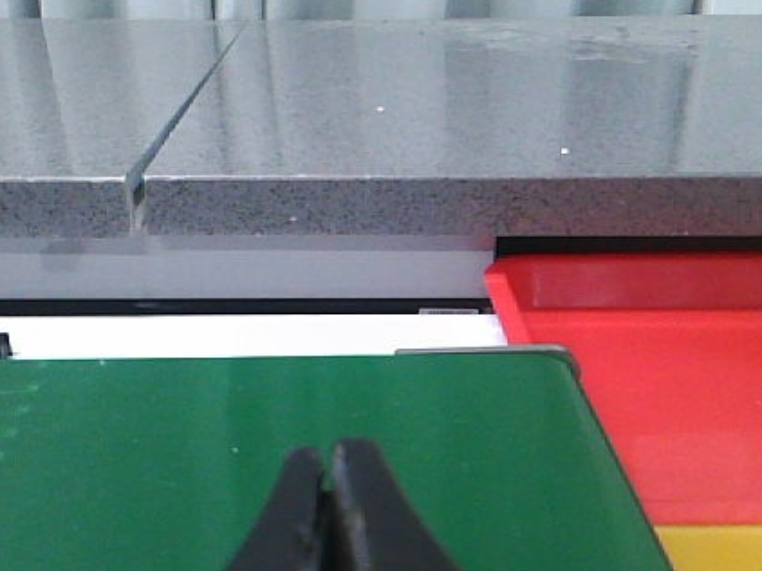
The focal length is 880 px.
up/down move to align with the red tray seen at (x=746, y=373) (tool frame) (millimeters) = 152 down
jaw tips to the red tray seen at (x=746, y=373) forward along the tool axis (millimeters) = 336
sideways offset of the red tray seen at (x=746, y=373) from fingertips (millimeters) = 231 to the right
